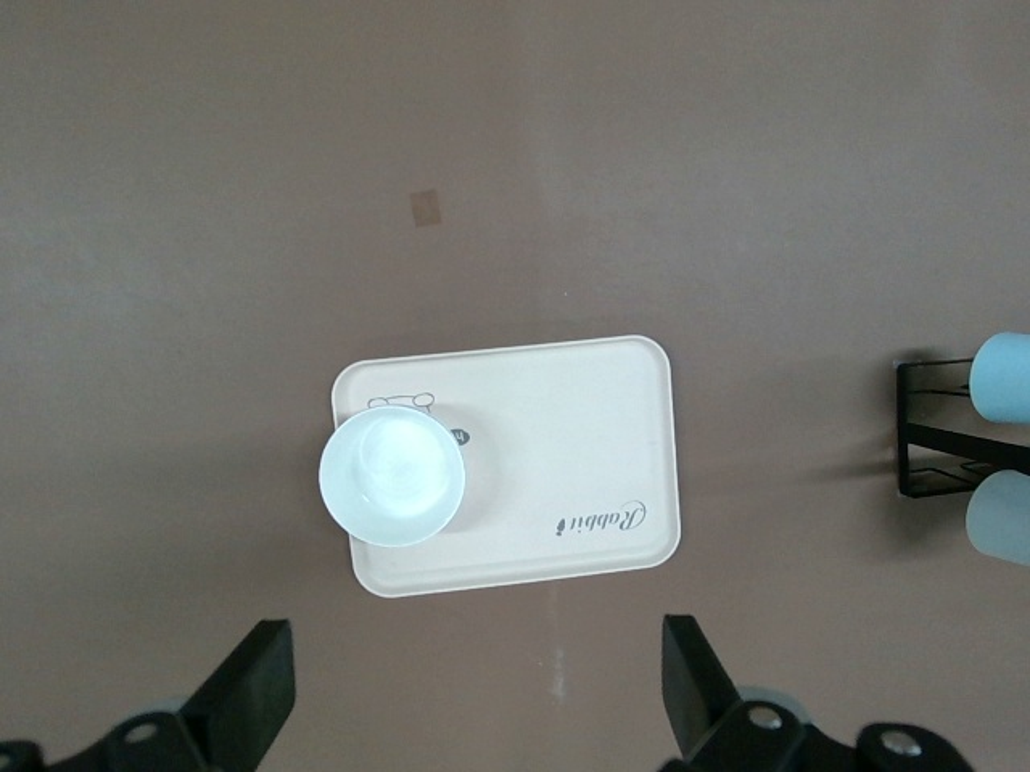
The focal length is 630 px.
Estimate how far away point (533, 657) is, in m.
0.600
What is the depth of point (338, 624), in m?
0.585
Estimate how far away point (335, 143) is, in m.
0.540
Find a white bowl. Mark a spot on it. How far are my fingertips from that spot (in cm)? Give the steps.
Where the fingertips would meet: pixel (480, 628), depth ≈ 16.4 cm
White bowl: pixel (391, 470), depth ≈ 55.6 cm
Forward = object depth − fingertip depth = 55.6 − 16.4 = 39.2 cm
Right of the fingertips ≈ -10.4 cm
Down from the fingertips ≈ 0.7 cm
Total distance = √(forward² + right² + down²) = √(39.2² + (-10.4)² + 0.7²) = 40.6 cm
